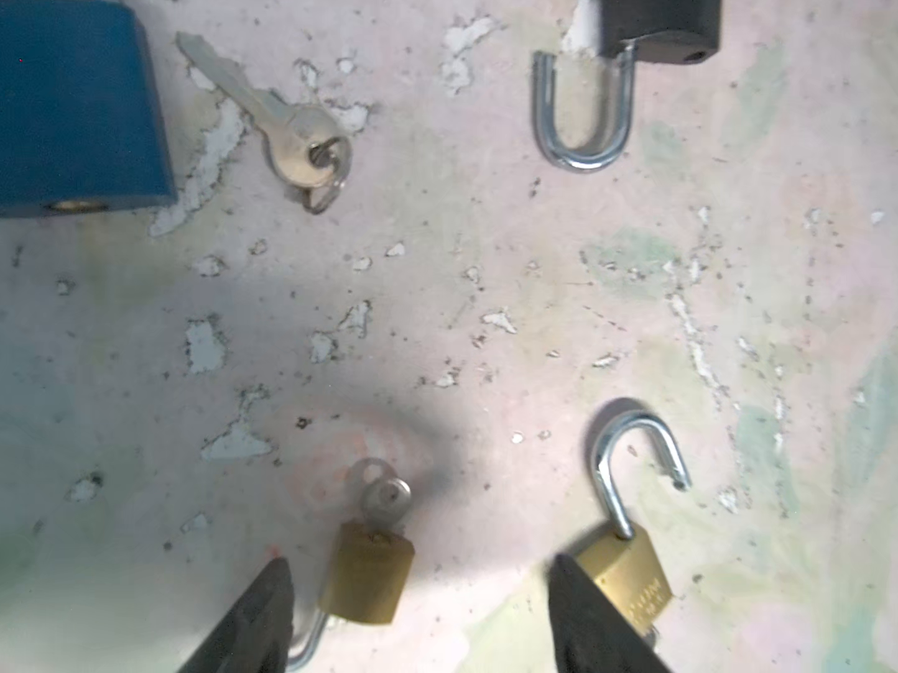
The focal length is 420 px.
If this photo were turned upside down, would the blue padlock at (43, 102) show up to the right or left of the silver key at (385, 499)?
right
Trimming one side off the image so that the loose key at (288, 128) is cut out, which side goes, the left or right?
left
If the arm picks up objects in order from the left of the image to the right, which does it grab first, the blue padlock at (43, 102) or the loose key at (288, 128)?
the blue padlock
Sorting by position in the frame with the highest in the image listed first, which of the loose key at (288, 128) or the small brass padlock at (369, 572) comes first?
the loose key
